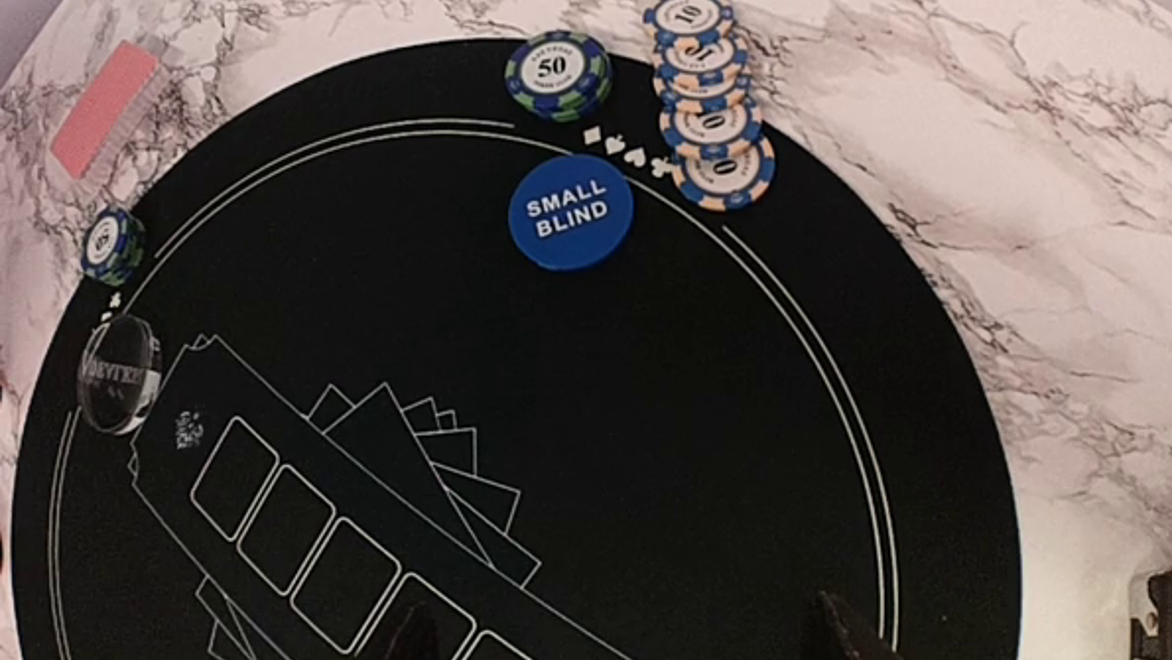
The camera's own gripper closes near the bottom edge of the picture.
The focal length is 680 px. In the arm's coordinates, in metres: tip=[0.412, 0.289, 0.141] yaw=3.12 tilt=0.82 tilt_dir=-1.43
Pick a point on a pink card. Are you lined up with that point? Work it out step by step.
Pink card: at (103, 111)
Where the gripper would land, going straight down: (684, 581)
Error right in the picture ≈ -0.337 m
Error up in the picture ≈ 0.237 m
Picture right, in the arm's axes = (cos(yaw), sin(yaw)) = (cos(3.12), sin(3.12)) = (-1.000, 0.022)
Picture up, in the arm's axes = (-sin(yaw), cos(yaw)) = (-0.022, -1.000)
Move = error right × picture right + error up × picture up = -0.337 × (-1.000, 0.022) + 0.237 × (-0.022, -1.000) = (0.332, -0.244) m
Target = tip + move = (0.412, 0.289) + (0.332, -0.244) = (0.744, 0.045) m
Length of the move = √(0.332² + (-0.244)²) = 0.412 m
Lined up (within 0.02 m)? 0.412 ≥ 0.02, so no
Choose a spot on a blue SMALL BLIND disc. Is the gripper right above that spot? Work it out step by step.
Blue SMALL BLIND disc: at (568, 215)
Where the gripper would land, going straight down: (684, 581)
Error right in the picture ≈ -0.039 m
Error up in the picture ≈ 0.133 m
Picture right, in the arm's axes = (cos(yaw), sin(yaw)) = (cos(3.12), sin(3.12)) = (-1.000, 0.022)
Picture up, in the arm's axes = (-sin(yaw), cos(yaw)) = (-0.022, -1.000)
Move = error right × picture right + error up × picture up = -0.039 × (-1.000, 0.022) + 0.133 × (-0.022, -1.000) = (0.036, -0.134) m
Target = tip + move = (0.412, 0.289) + (0.036, -0.134) = (0.448, 0.155) m
Length of the move = √(0.036² + (-0.134)²) = 0.139 m
Lined up (within 0.02 m)? 0.139 ≥ 0.02, so no
